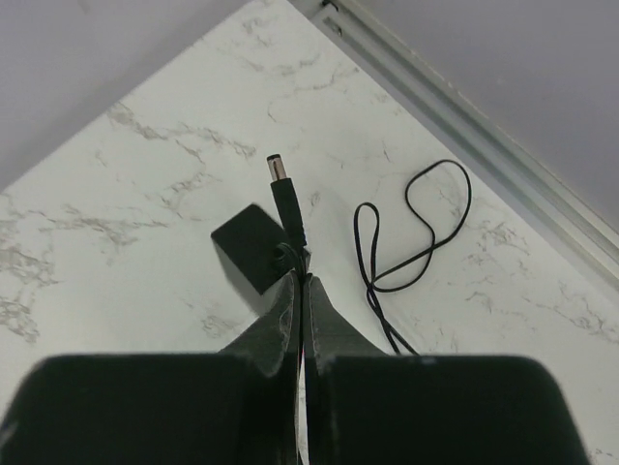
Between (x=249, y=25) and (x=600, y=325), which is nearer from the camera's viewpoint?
(x=600, y=325)

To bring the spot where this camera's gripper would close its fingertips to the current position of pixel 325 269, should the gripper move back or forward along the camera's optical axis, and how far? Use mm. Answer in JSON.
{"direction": "forward", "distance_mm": 153}

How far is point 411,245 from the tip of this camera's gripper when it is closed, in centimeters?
17.4

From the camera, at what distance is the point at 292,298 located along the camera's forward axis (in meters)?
0.12

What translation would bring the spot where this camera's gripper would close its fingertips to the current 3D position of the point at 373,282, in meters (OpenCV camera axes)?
(0.053, 0.017, 0.146)

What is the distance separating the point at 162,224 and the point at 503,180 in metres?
0.29

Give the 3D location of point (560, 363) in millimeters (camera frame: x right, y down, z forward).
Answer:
(183, 94, 271)

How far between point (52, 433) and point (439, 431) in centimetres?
3.1

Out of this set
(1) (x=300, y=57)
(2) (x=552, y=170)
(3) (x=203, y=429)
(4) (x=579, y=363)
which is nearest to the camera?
(3) (x=203, y=429)

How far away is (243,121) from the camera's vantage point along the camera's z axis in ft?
1.11

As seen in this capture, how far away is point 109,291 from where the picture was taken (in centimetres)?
31.3

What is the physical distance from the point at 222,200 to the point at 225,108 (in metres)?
0.09

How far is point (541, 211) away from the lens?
0.31 metres

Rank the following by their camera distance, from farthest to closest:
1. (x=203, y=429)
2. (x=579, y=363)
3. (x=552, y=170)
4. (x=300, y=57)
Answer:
(x=300, y=57) > (x=552, y=170) > (x=579, y=363) > (x=203, y=429)

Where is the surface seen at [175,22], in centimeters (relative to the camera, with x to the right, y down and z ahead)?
(-12.2, -19.4, 34.4)

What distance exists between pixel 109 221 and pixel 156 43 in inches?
6.66

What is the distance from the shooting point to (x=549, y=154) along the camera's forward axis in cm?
31.9

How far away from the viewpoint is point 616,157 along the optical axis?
27.8cm

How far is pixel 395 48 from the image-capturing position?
364 mm

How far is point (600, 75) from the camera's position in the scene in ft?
0.81

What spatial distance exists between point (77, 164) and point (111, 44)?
0.361ft

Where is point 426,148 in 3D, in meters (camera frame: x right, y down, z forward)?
(0.100, -0.072, 0.318)

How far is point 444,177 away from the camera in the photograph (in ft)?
1.02

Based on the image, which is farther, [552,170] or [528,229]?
[552,170]

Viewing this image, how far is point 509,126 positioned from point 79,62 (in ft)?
1.22

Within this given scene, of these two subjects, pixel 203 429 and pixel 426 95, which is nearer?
pixel 203 429

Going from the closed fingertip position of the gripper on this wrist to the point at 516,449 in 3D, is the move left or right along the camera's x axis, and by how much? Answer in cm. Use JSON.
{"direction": "right", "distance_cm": 1.8}
